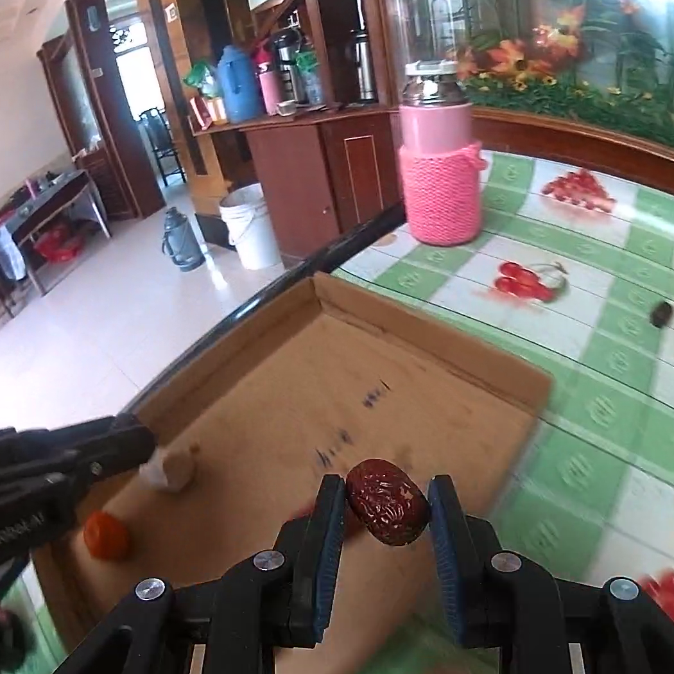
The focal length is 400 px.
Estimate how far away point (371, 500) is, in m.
0.113
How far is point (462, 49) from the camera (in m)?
0.859
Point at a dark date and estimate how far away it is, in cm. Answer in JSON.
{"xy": [386, 501], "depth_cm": 11.2}
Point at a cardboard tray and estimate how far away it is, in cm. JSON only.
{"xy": [333, 377], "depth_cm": 27.2}
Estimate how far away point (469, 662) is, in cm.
14.8
